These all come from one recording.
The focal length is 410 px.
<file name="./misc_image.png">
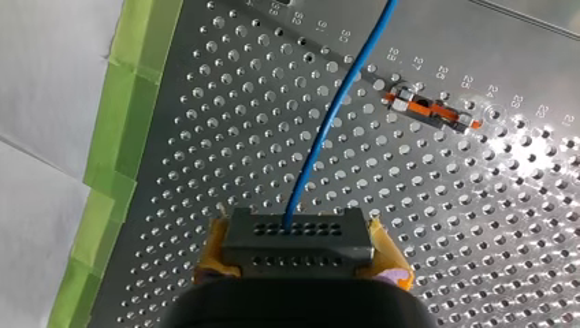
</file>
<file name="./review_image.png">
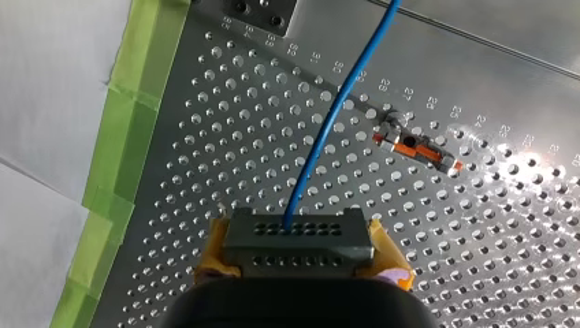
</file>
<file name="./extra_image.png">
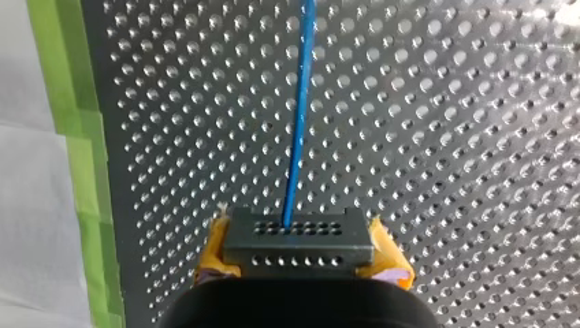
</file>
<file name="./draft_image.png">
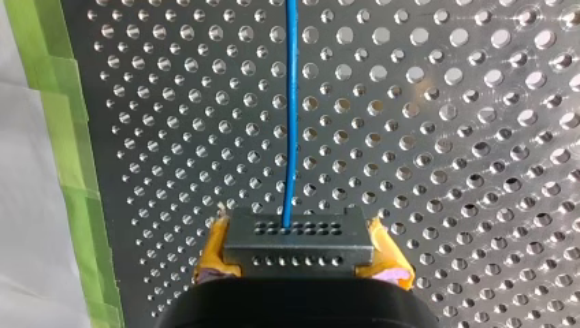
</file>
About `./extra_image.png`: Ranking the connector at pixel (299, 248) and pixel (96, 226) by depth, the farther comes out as pixel (96, 226).
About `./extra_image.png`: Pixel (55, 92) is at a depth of 36.8 cm.
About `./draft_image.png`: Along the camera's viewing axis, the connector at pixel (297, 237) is 11.4 cm out.
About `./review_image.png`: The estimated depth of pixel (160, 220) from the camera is 39.2 cm.
